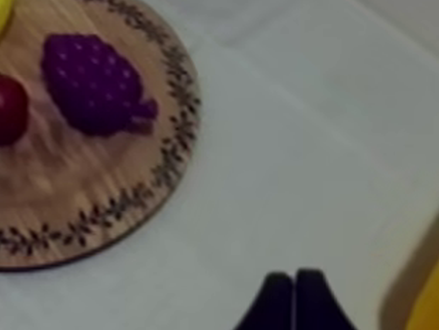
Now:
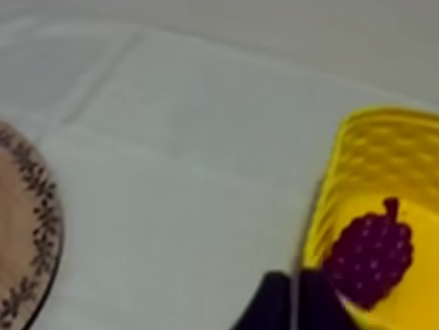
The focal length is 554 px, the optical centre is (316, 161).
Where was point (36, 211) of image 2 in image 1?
[172, 120]
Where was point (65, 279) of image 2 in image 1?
[180, 200]
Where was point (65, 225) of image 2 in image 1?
[197, 145]
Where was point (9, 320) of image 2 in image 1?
[110, 221]
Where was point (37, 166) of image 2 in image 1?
[186, 75]
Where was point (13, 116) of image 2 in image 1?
[172, 17]
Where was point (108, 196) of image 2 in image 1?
[248, 132]
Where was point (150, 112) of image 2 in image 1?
[311, 66]
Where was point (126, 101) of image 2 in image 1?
[291, 45]
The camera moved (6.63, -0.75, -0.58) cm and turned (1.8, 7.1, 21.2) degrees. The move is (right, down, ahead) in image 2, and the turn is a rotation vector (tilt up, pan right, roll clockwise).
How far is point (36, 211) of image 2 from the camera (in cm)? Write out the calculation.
Match in image 1: (172, 120)
Lens distortion: too large to triangulate
Depth ≈ 41.9 cm
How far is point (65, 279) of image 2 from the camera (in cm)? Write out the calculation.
Match in image 1: (180, 200)
Lens distortion: too large to triangulate
Depth ≈ 39.6 cm
